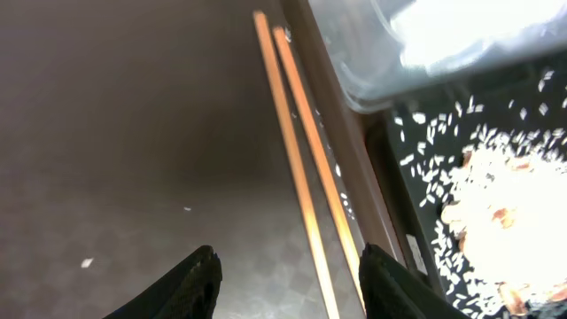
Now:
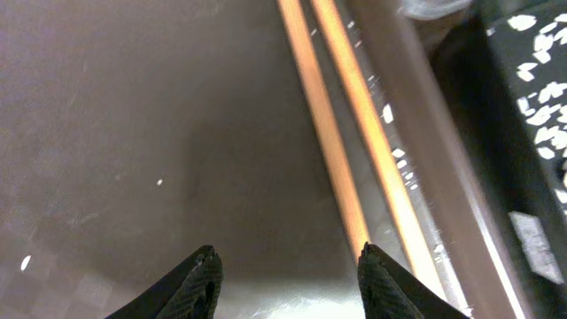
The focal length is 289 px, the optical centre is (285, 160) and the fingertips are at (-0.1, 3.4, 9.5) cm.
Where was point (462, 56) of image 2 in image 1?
[382, 142]
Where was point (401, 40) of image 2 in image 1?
[347, 125]
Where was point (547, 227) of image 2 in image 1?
[420, 242]
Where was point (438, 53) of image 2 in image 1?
[369, 135]
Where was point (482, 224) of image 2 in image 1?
[391, 241]
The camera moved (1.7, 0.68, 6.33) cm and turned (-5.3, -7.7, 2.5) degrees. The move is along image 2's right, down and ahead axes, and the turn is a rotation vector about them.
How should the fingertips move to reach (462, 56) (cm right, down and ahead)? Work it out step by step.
Same point in image 1: (382, 142)
Lens distortion: small
With the camera's turn undone = (382, 142) rotated by (5.3, 7.7, -2.5) degrees = (427, 108)
Parallax in y = 108 - 56 = 52 px
Pixels from centre = 108 - 160 = -52 px
Depth = (focal length · move down - pixels from centre · move ahead) / parallax = (289 · 0.68 - (-52) · 6.33) / 52 = (196.52 - (-329.16)) / 52 = 525.68 / 52 = 10.1 cm
Right of the camera = (x - centre x) · depth / focal length = (462 - 285) · 10.1 / 289 = 6.2 cm
Down from the camera = (y - centre y) · depth / focal length = (56 - 160) · 10.1 / 289 = -3.6 cm
Offset = (right, down, depth) - fingertips = (6.2, -3.6, 10.1) - (-0.1, 3.4, 9.5) = (6.3, -7.0, 0.6) cm
Between the fingers? no
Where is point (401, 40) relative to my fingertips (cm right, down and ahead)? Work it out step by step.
Same point in image 1: (347, 125)
Lens distortion: small
With the camera's turn undone = (347, 125) rotated by (5.3, 7.7, -2.5) degrees = (388, 92)
Parallax in y = 92 - 40 = 52 px
Pixels from centre = 92 - 160 = -68 px
Depth = (focal length · move down - pixels from centre · move ahead) / parallax = (289 · 0.68 - (-68) · 6.33) / 52 = (196.52 - (-430.44)) / 52 = 626.96 / 52 = 12.1 cm
Right of the camera = (x - centre x) · depth / focal length = (401 - 285) · 12.1 / 289 = 4.9 cm
Down from the camera = (y - centre y) · depth / focal length = (40 - 160) · 12.1 / 289 = -5.0 cm
Offset = (right, down, depth) - fingertips = (4.9, -5.0, 12.1) - (-0.1, 3.4, 9.5) = (5.0, -8.4, 2.6) cm
Between the fingers? no
